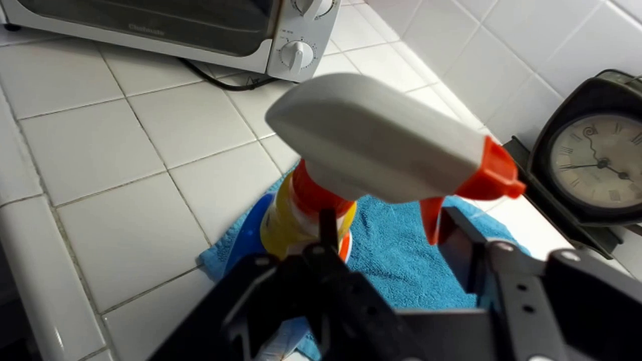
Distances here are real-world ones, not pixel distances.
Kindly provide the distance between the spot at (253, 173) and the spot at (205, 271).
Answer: That's roughly 4.9 in.
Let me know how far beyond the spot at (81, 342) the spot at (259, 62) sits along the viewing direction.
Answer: It's 7.3 in farther away.
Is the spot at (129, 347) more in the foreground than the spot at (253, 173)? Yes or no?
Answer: Yes
